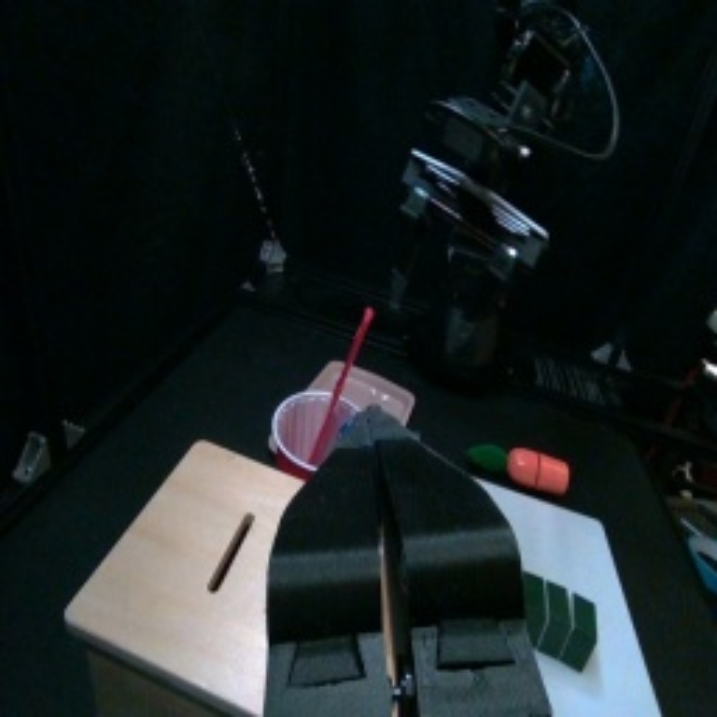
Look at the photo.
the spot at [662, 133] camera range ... 26.8 in.
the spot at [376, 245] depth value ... 33.0 in.
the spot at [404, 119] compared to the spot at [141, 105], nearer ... The spot at [141, 105].
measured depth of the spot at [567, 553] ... 18.1 in.
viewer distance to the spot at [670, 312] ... 28.9 in.
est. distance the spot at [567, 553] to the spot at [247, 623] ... 14.1 in.
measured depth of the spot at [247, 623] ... 9.8 in.
